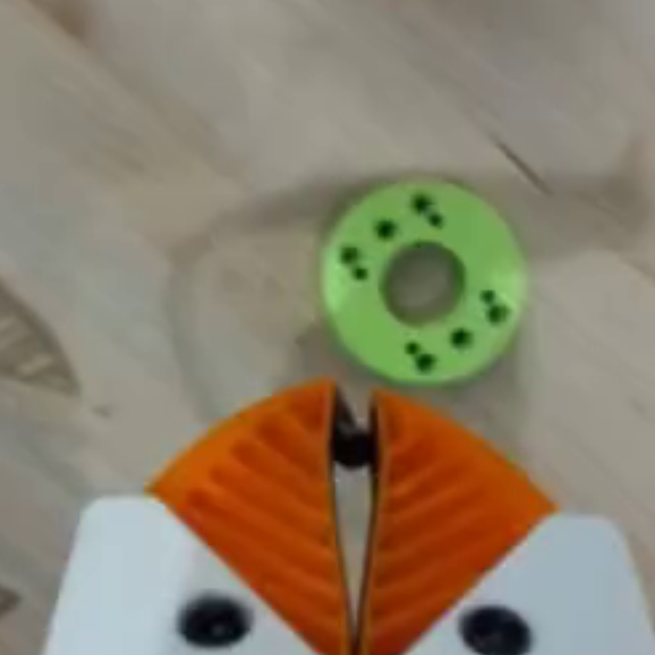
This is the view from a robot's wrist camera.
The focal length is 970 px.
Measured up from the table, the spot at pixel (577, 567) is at 337 millimetres.
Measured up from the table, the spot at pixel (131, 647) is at 346 millimetres.
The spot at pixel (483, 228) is 20 millimetres above the table.
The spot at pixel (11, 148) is 0 millimetres above the table.
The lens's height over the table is 445 millimetres.
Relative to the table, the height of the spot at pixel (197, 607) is 340 millimetres.
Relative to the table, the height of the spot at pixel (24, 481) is 0 millimetres.
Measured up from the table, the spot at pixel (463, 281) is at 16 millimetres.
